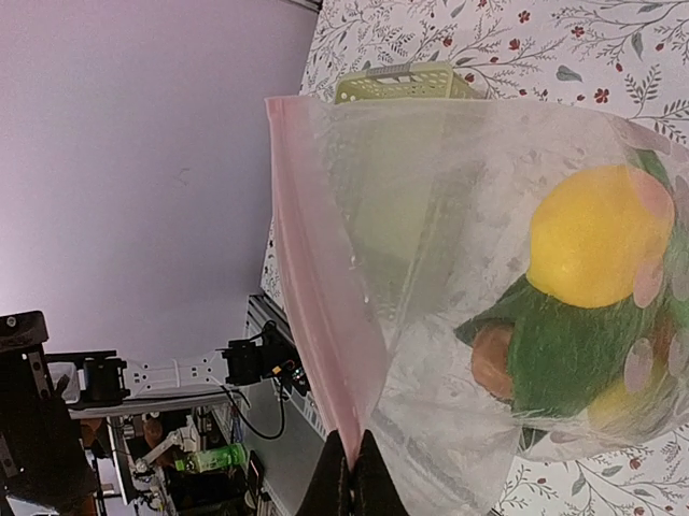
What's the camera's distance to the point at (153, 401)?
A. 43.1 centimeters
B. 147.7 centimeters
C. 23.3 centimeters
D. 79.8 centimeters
D
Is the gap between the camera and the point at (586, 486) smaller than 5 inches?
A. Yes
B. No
B
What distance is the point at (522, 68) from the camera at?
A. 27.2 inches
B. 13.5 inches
B
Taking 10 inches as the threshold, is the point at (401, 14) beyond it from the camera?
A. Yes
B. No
A
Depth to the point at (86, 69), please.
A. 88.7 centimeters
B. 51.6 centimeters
B
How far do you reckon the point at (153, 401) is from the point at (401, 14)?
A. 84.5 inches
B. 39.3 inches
B
